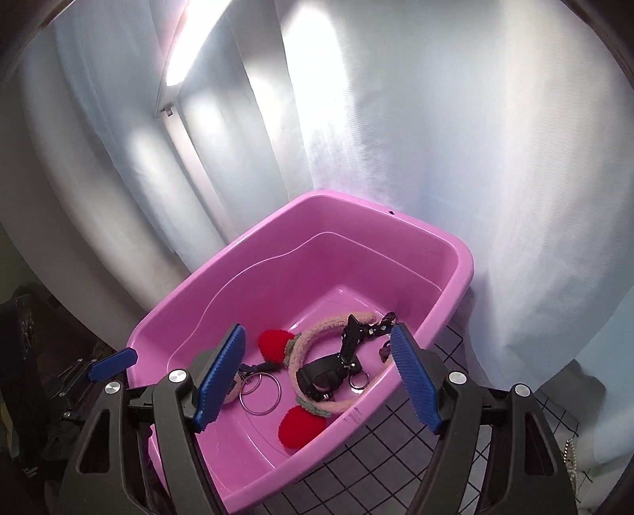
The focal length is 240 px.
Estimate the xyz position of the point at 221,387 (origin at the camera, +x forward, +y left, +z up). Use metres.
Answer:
(0.079, 0.036, -0.044)

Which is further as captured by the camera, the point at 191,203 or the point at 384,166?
the point at 191,203

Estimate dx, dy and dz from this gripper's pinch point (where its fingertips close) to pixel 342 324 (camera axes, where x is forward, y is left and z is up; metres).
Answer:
(0.225, -0.036, -0.043)

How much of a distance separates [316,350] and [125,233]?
42.5 cm

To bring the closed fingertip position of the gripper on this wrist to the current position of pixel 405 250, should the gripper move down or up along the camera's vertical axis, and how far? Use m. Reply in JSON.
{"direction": "up", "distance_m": 0.061}

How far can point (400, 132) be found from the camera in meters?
0.200

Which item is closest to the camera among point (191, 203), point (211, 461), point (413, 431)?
point (211, 461)

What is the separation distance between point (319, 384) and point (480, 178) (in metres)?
0.305

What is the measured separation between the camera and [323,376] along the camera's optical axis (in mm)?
286

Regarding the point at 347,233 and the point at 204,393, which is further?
the point at 347,233

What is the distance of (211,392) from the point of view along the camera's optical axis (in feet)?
0.235

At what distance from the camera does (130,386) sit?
0.606ft

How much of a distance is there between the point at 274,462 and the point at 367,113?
1.436 ft

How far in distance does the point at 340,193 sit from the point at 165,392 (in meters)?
0.306

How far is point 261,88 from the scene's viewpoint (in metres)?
0.267

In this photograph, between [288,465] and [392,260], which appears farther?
[392,260]

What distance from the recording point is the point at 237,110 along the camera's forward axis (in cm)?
35.5

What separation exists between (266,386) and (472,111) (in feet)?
1.457

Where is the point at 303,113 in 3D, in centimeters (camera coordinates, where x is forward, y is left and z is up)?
(24.9, 1.7, 19.0)

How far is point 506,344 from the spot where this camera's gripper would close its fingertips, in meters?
0.177

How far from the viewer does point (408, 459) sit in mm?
229

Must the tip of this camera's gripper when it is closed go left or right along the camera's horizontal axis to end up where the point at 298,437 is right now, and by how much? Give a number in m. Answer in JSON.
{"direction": "left", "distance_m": 0.026}

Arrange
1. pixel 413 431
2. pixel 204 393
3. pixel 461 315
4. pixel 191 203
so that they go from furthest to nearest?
pixel 191 203 > pixel 461 315 > pixel 413 431 > pixel 204 393

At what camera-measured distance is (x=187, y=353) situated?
30.2 centimetres

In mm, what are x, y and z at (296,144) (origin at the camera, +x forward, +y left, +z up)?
(350, 35, 200)

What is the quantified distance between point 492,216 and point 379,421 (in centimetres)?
28.9

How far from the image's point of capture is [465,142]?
180 millimetres
